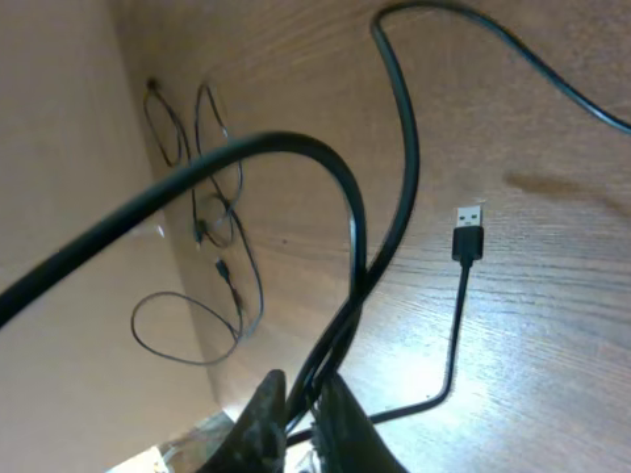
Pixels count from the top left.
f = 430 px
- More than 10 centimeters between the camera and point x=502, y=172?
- Yes
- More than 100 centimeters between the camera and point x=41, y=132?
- No
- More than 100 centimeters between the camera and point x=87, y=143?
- No
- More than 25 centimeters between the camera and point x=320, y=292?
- Yes
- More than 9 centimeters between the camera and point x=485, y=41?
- Yes
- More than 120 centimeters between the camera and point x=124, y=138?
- No
